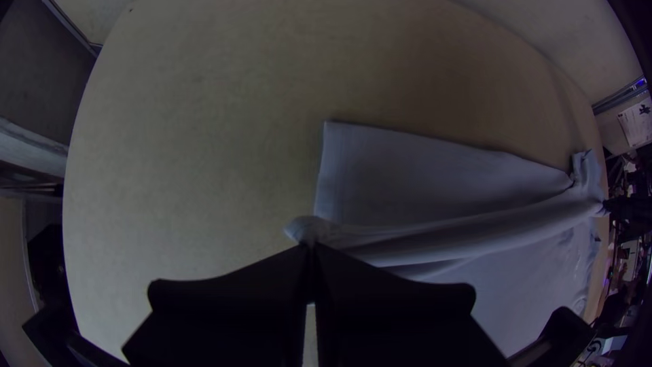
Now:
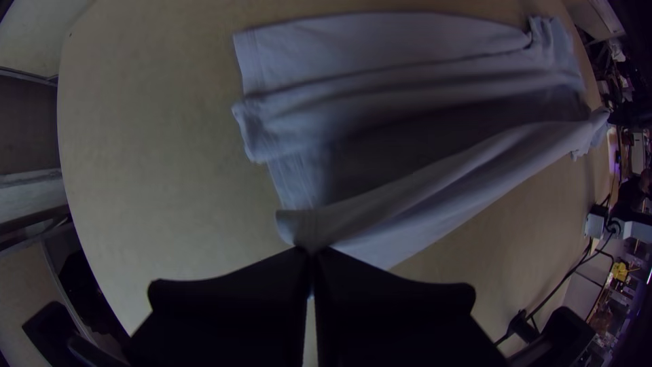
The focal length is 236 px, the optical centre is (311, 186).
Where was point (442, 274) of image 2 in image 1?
out of view
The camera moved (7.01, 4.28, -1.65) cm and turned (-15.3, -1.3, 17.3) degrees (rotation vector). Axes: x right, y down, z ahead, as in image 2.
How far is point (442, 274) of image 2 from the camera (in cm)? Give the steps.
Match in image 1: out of view, so can't triangulate
Estimated depth: about 21.1 cm
